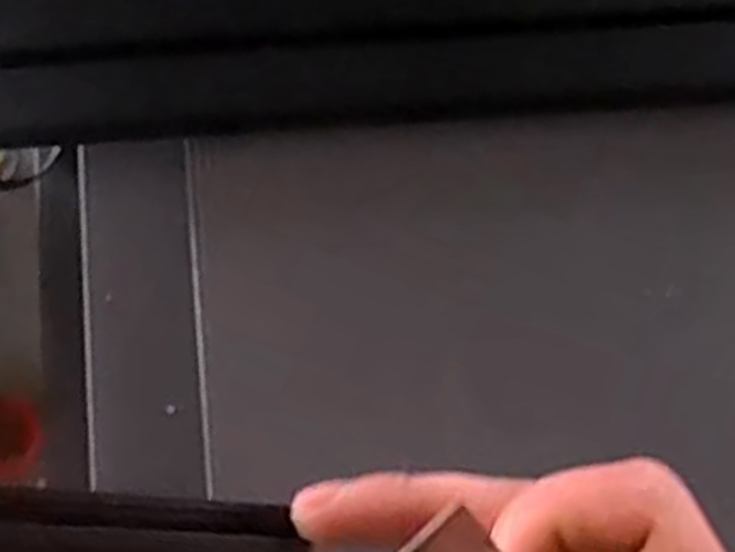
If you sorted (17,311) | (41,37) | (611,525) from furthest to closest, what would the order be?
(17,311)
(41,37)
(611,525)

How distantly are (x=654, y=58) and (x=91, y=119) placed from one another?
0.988 ft

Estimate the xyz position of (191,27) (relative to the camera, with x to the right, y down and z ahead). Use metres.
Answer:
(-0.093, -0.131, 0.541)

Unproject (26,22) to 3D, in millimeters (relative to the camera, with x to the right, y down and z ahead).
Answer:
(-175, -129, 525)

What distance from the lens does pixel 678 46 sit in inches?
21.49

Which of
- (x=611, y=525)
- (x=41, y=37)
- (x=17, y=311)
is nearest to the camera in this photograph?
(x=611, y=525)

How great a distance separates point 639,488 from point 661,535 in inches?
0.40

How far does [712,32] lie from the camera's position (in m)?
0.538

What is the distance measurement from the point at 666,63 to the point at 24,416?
1.543 ft

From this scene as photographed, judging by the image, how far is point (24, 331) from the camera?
737mm

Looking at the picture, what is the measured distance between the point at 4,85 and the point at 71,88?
33mm

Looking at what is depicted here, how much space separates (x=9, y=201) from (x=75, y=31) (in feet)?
0.927

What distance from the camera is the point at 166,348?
525mm

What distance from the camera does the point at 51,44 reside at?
52.3 cm

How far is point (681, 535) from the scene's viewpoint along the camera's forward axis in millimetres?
205

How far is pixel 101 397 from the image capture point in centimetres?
51.4

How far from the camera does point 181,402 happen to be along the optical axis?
1.696 feet

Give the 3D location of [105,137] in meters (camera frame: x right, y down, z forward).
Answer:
(-0.139, -0.073, 0.544)

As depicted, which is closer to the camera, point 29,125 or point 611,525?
point 611,525

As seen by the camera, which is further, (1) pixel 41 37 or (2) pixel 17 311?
(2) pixel 17 311

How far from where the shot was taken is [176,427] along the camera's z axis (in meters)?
0.515

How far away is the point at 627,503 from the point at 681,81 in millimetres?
395

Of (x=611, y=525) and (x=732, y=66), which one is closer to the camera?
(x=611, y=525)
